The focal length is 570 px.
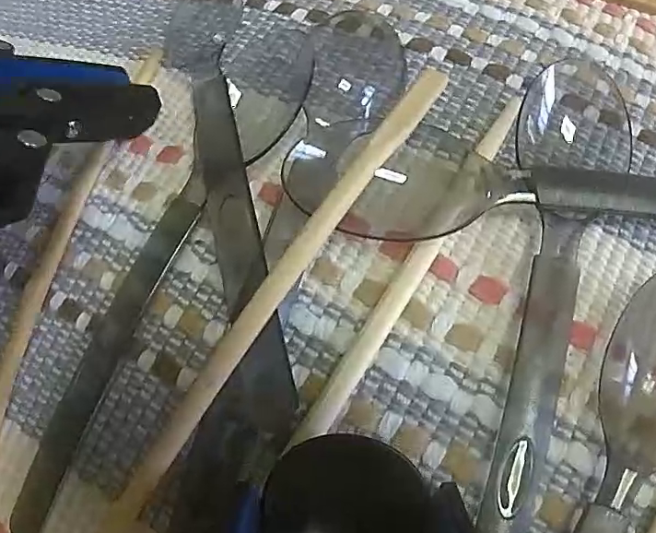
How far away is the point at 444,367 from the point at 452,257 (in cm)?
2.8

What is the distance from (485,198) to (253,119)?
0.071 m

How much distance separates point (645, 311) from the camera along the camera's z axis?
129mm

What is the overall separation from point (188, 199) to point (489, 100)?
0.091 meters

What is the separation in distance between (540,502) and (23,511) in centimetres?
13.7

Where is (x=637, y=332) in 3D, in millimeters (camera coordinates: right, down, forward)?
(78, 14, 127)

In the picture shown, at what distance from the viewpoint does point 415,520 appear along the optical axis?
10.3cm

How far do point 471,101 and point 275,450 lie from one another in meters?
0.111

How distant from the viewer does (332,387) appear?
13.2 cm

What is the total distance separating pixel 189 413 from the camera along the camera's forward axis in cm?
13.5

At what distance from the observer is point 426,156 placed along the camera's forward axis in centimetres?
15.3

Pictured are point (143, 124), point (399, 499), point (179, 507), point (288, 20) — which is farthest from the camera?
point (288, 20)

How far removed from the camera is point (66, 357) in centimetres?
14.6

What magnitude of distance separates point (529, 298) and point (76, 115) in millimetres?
120

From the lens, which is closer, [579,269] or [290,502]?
[290,502]

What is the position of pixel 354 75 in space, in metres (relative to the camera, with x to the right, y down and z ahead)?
(0.008, -0.059, 0.168)

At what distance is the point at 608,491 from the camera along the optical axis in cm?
11.4

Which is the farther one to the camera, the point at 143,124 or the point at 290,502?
the point at 143,124

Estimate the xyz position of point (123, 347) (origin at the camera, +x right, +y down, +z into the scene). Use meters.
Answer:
(-0.055, 0.020, 0.144)

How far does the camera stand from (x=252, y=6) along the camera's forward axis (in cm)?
18.7

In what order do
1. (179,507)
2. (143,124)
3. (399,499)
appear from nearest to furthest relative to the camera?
(399,499) < (179,507) < (143,124)

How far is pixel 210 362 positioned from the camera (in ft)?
0.455

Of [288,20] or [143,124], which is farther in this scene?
[288,20]
